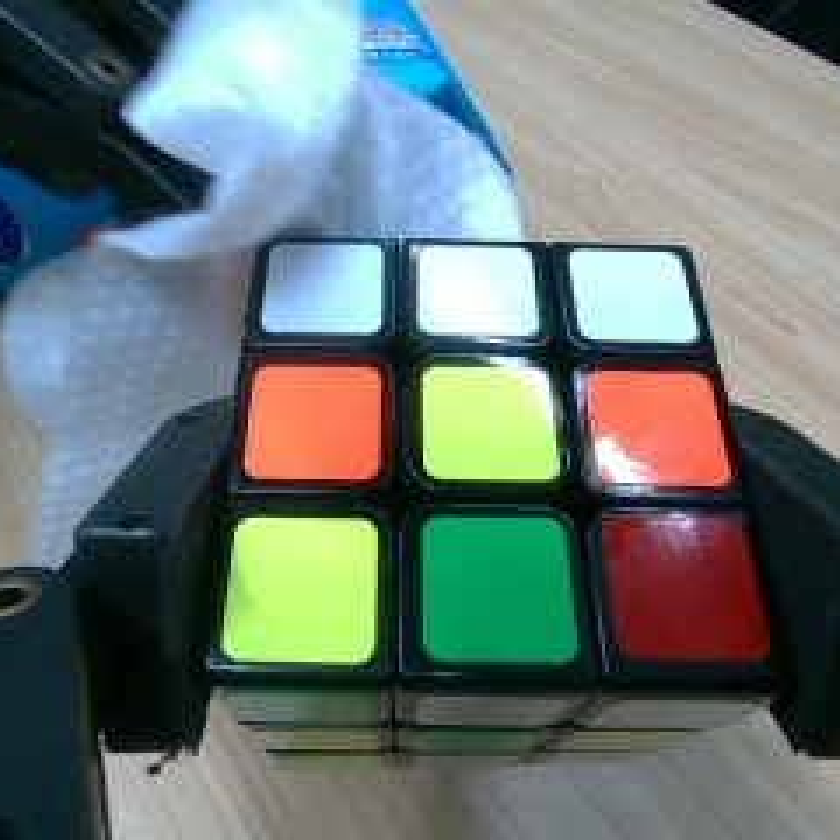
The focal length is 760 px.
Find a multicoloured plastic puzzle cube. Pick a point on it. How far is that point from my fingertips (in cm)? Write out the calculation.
Where the fingertips would meet: at (451, 463), depth ≈ 11.2 cm
Multicoloured plastic puzzle cube: at (491, 607), depth ≈ 6.6 cm
Ahead = object depth − fingertip depth = 6.6 − 11.2 = -4.6 cm
Right of the fingertips ≈ 0.0 cm
Down from the fingertips ≈ 1.0 cm
Distance = √(ahead² + right² + down²) = √((-4.6)² + 0.0² + 1.0²) = 4.7 cm
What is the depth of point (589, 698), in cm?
6.5
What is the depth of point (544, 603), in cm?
6.6
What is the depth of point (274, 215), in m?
0.116
